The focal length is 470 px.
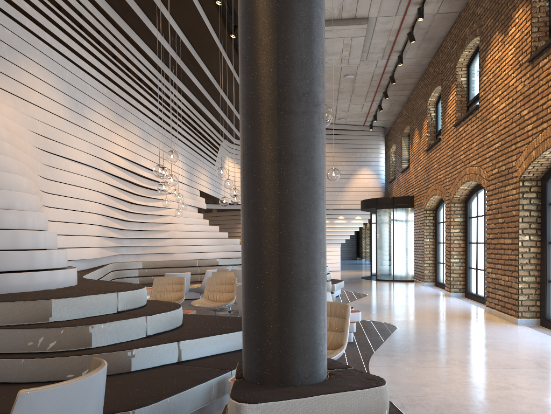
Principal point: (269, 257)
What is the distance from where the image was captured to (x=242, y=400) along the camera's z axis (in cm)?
177

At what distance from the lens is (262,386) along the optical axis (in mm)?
1942

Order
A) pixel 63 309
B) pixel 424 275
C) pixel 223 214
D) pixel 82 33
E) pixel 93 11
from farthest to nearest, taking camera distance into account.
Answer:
pixel 223 214
pixel 424 275
pixel 93 11
pixel 82 33
pixel 63 309

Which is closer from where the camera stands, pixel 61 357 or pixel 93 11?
pixel 61 357

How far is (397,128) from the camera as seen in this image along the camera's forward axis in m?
18.3

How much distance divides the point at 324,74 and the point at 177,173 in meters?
10.2

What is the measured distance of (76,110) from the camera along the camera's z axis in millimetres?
6963

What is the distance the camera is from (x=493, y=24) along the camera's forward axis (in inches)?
323

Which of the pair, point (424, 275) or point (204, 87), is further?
point (424, 275)

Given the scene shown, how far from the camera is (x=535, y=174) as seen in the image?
278 inches

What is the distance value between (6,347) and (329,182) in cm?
1744

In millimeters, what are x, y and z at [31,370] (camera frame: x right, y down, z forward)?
(-1591, 743, 3164)

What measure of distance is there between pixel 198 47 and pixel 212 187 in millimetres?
5407

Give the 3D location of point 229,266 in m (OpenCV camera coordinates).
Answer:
(-1.05, 0.20, 12.28)

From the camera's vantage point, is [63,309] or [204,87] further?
[204,87]

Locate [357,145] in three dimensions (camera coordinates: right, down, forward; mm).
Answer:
(3660, -4698, 19828)

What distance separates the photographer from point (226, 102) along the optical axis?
47.5 ft

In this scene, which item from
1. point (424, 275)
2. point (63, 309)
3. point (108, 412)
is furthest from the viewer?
point (424, 275)

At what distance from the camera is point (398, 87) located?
14.9 metres

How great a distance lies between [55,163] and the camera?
6.39m

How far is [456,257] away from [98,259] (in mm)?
7797

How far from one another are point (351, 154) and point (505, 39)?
12.2 meters

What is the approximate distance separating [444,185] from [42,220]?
31.4 ft
